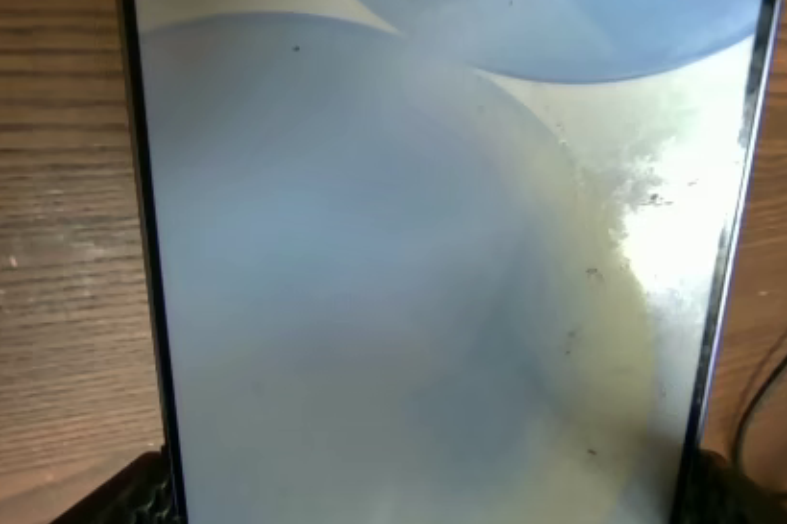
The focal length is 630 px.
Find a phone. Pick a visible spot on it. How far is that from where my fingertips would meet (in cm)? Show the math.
Where the fingertips would meet: at (396, 488), depth ≈ 9.5 cm
Phone: at (446, 96), depth ≈ 7.5 cm
Ahead = object depth - fingertip depth = 7.5 - 9.5 = -2.0 cm
Right of the fingertips ≈ 0.6 cm
Down from the fingertips ≈ -5.4 cm
Straight-line distance = sqrt(ahead^2 + right^2 + down^2) = sqrt((-2.0)^2 + 0.6^2 + (-5.4)^2) = 5.8 cm
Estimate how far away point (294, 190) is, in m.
0.08
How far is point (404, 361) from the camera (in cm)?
8.5
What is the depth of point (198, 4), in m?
0.07
